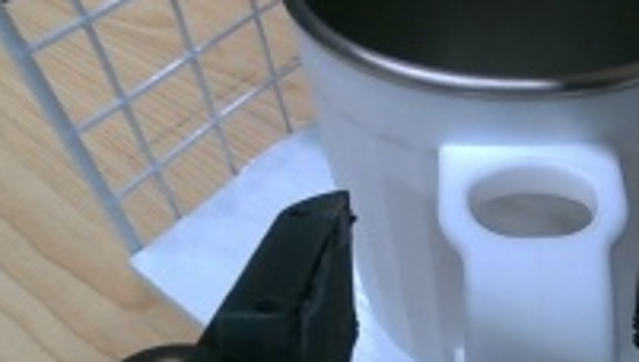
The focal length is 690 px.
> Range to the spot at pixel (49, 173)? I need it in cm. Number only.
28.3
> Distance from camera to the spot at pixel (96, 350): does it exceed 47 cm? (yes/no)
No.
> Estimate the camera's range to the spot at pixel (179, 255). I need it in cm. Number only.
22.2
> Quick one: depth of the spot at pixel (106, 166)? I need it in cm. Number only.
28.0
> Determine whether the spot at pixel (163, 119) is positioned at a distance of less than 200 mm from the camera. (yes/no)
No.
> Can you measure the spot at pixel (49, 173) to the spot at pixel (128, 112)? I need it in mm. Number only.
97
